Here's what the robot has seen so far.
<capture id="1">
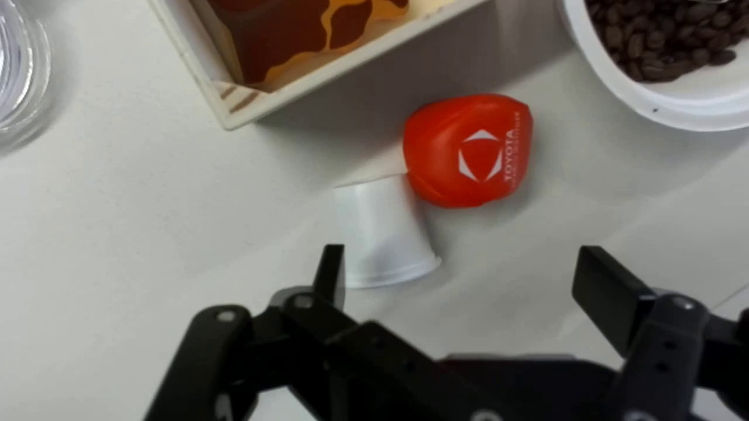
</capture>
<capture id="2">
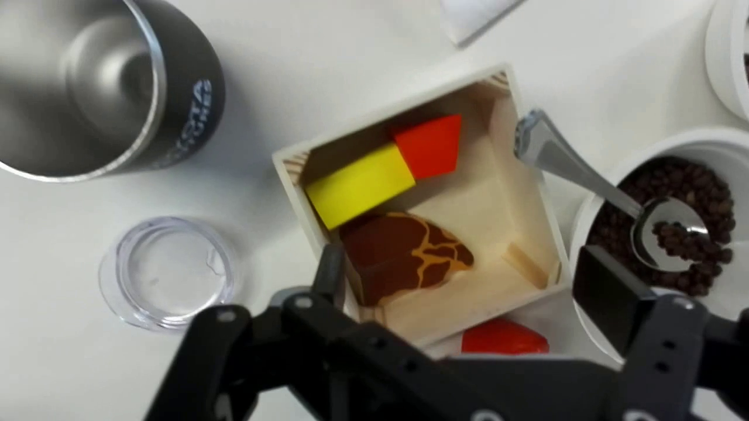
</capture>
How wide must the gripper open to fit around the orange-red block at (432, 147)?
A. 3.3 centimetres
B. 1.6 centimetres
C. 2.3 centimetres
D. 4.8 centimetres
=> A. 3.3 centimetres
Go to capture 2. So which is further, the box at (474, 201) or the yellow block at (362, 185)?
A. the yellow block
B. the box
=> B. the box
